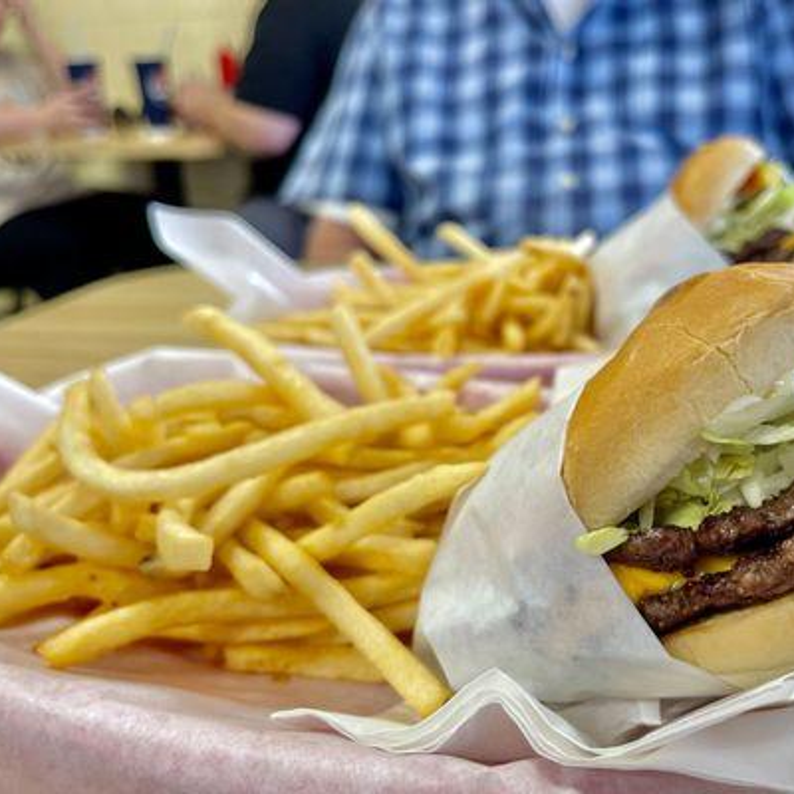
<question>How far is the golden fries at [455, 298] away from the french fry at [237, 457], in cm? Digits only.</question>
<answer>18.7</answer>
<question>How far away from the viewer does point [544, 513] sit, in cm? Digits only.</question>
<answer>33.9</answer>
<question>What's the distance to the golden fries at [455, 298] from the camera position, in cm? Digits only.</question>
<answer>55.5</answer>
